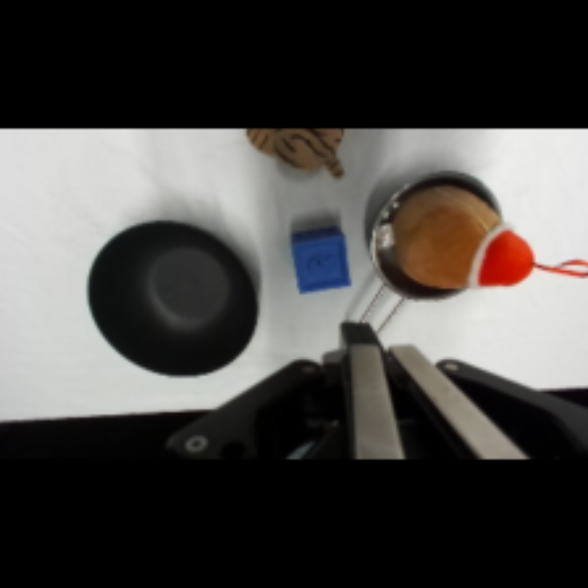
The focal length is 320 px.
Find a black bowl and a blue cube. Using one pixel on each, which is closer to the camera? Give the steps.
Black bowl: at (171, 297), depth: about 39.4 cm
Blue cube: at (321, 258), depth: about 33.2 cm
Depths: 33.2 < 39.4
Closer: blue cube
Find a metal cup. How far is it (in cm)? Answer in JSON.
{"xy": [387, 253], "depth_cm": 36.0}
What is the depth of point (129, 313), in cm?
37.2
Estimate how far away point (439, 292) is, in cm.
35.3
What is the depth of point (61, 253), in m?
0.374
